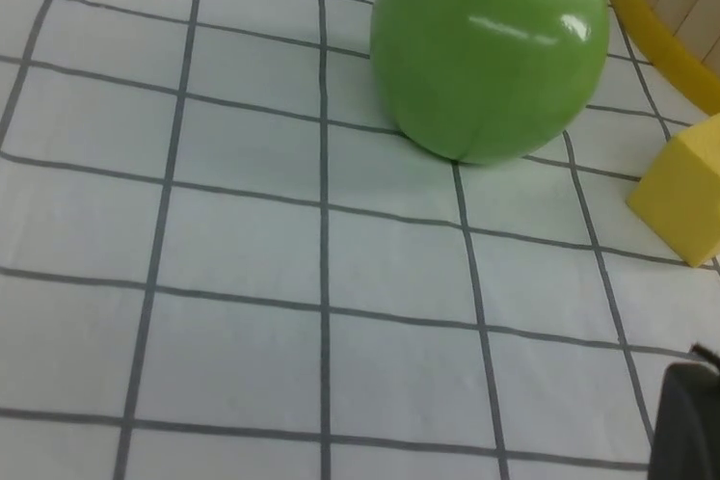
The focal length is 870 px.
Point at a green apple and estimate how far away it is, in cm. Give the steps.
Position in the image: (490, 9)
Endpoints: (375, 0), (594, 85)
Apparent size = √((594 − 375)² + (85 − 0)²) = 235 px
Actual size ≈ 7.7 cm
Depth = focal length × actual size ÷ apparent size = 870 × 7.7 ÷ 235 = 28.5 cm
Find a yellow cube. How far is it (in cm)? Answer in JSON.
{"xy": [717, 180], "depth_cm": 28.7}
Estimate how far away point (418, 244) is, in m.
0.27
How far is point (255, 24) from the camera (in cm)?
32.5
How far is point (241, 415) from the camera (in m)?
0.22
